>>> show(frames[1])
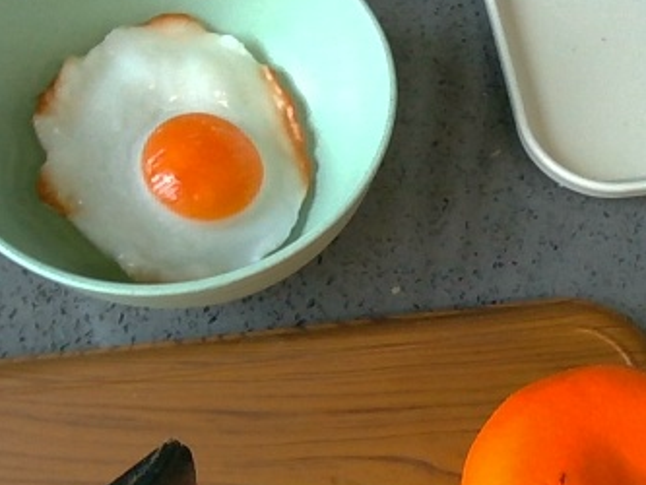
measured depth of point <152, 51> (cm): 27.6
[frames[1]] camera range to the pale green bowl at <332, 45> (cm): 26.4
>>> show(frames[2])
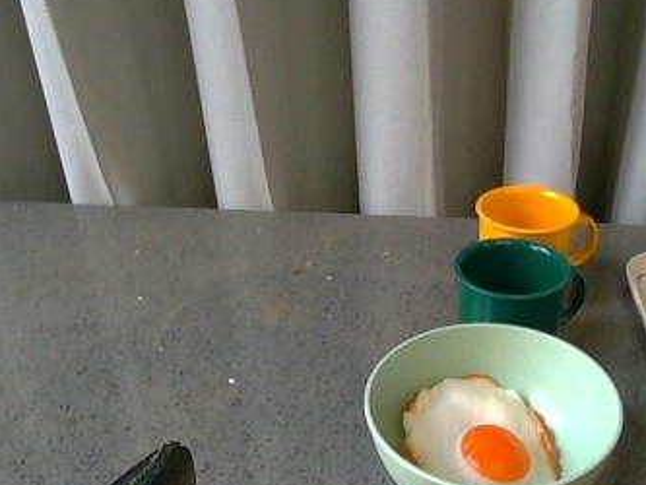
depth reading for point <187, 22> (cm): 68.2
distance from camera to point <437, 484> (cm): 33.4
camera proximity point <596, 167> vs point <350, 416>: point <350, 416>
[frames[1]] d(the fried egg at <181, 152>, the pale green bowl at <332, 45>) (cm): 6.1
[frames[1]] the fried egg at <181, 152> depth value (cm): 25.4
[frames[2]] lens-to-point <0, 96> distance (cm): 74.2
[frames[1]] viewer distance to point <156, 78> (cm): 27.2
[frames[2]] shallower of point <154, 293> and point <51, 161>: point <154, 293>
